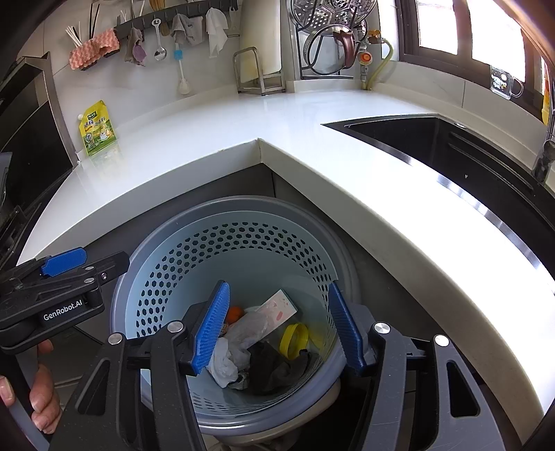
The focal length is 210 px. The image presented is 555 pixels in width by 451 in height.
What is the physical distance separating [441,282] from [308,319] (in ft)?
0.867

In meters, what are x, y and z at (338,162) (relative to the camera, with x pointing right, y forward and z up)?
(0.055, 0.185, 0.069)

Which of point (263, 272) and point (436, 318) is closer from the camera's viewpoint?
point (436, 318)

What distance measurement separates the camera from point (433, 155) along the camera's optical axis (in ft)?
1.382

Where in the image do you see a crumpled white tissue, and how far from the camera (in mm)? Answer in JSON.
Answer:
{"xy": [225, 361], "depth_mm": 291}

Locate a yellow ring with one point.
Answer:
(295, 338)

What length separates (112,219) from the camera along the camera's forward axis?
0.208 meters

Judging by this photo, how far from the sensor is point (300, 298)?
33.3 cm

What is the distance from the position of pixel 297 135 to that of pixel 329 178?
0.111 metres

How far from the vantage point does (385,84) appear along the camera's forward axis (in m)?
0.529

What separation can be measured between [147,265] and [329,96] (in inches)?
21.94

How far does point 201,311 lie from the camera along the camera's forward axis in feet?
0.287

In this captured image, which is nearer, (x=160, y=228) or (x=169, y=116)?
(x=160, y=228)

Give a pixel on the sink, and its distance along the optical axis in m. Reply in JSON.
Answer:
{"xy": [451, 146], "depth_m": 0.365}

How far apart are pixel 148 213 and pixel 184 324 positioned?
0.713 feet

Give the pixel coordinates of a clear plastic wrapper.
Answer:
[252, 326]

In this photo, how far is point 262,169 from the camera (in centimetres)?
28.9

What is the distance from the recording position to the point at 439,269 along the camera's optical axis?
0.318 ft

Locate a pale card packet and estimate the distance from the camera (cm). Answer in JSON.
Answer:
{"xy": [279, 307], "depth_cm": 35.2}

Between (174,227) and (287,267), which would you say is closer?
(174,227)

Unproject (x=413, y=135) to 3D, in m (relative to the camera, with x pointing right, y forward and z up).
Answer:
(0.288, 0.352, 0.217)

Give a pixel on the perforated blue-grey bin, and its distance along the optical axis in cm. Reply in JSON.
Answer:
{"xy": [243, 243], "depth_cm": 31.8}

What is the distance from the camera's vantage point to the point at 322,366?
129 mm
